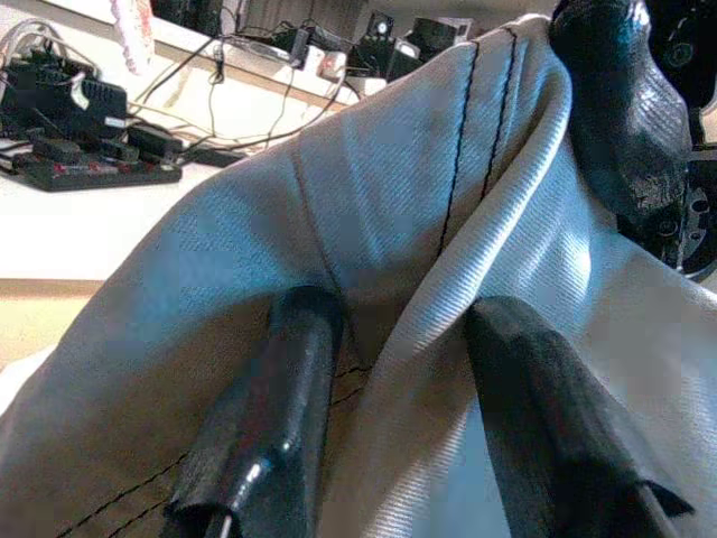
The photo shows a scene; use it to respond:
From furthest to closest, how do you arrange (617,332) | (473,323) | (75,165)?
1. (75,165)
2. (617,332)
3. (473,323)

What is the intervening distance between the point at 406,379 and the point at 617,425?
0.128 feet

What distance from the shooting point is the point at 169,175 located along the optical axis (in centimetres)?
70.9

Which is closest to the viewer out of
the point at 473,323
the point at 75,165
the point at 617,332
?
the point at 473,323

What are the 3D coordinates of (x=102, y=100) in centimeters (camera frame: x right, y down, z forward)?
(-37.5, -24.9, 65.2)

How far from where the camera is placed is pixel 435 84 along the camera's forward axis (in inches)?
3.47

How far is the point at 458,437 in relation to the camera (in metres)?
0.095

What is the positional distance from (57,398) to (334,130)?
0.081m

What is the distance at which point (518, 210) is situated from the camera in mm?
87

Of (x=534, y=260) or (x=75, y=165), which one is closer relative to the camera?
(x=534, y=260)

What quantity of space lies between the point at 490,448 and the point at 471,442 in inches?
0.56

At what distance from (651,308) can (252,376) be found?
9.7 cm

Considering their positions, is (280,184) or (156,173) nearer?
(280,184)

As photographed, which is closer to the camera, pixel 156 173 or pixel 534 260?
pixel 534 260

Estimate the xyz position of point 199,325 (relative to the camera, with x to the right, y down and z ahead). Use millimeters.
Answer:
(-34, 11, 95)

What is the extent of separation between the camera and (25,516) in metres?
0.093

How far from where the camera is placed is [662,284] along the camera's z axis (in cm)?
11.2

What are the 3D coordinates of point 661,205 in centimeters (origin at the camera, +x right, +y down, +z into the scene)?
(7.5, -1.7, 11.3)

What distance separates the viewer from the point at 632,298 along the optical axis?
0.113 m

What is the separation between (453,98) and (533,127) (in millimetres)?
17

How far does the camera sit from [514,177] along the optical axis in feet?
0.283

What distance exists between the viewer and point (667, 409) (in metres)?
0.099

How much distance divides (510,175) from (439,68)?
2.5cm
